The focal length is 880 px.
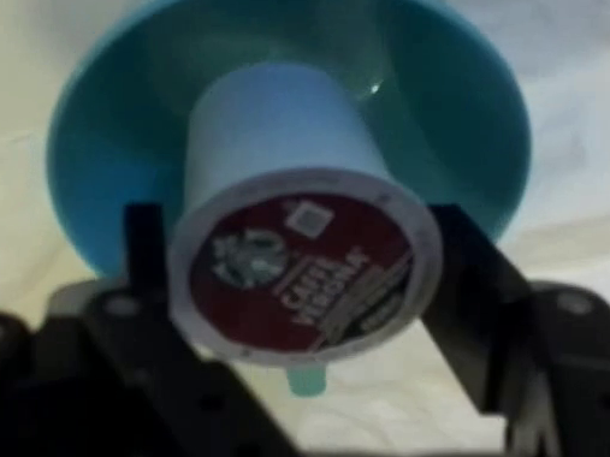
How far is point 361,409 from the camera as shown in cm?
34.0

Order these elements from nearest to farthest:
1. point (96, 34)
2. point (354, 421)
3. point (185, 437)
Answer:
point (185, 437)
point (96, 34)
point (354, 421)

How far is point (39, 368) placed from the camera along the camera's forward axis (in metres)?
0.116

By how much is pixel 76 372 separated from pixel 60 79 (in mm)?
141

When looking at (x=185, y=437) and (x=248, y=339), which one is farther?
(x=248, y=339)

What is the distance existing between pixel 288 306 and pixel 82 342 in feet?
0.161

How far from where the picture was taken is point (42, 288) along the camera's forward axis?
0.290m

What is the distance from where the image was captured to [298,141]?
0.156 meters

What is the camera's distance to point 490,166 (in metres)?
0.199

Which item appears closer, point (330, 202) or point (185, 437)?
point (185, 437)

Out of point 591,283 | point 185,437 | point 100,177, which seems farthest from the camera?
point 591,283

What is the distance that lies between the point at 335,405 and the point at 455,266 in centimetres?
19.1

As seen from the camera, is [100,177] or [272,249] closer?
[272,249]

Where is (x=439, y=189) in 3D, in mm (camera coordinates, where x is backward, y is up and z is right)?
(-214, 9, 30)

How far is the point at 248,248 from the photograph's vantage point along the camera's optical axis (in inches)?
6.06

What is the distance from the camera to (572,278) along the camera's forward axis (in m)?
0.289

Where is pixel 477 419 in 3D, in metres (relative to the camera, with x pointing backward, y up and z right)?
(-0.349, -0.069, 0.061)

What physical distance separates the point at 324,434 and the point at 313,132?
0.215 metres

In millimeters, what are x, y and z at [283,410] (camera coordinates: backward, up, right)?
(-340, -68, -9)

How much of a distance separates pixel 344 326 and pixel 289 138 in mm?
36

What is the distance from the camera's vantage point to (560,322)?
13.0 centimetres

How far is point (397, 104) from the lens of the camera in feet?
0.736
